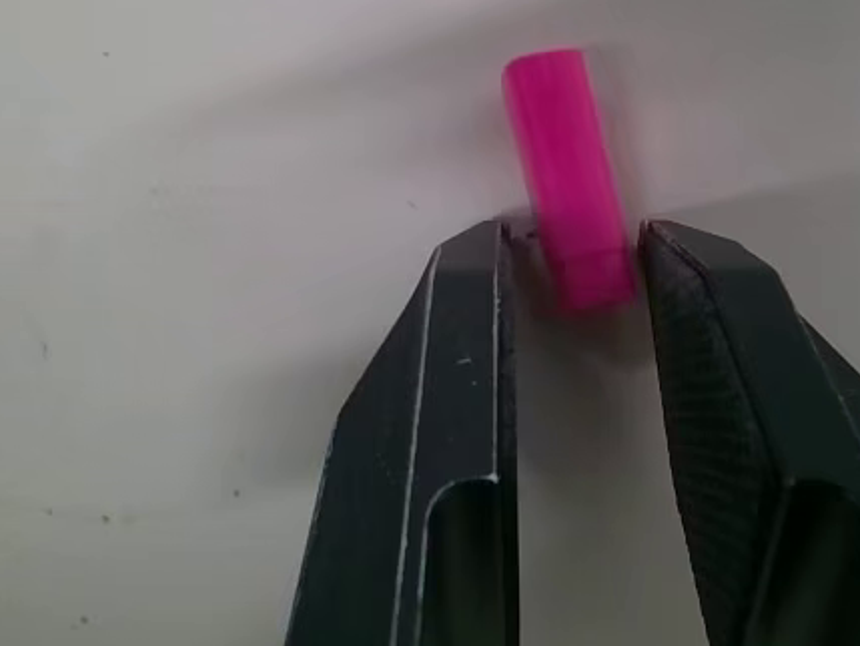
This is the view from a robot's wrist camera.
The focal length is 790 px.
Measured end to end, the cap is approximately 0.030 meters.
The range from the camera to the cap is 0.092 meters.
